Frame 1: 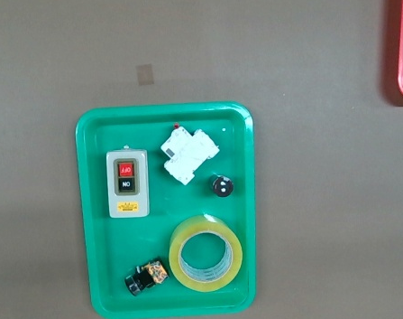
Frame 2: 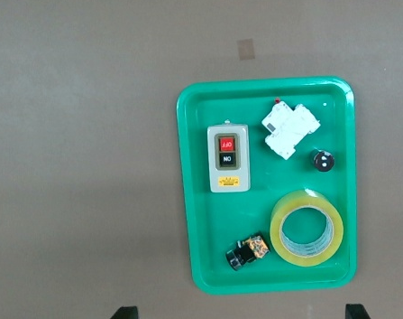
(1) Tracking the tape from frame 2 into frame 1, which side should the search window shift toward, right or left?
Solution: left
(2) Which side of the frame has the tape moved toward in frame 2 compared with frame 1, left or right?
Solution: right
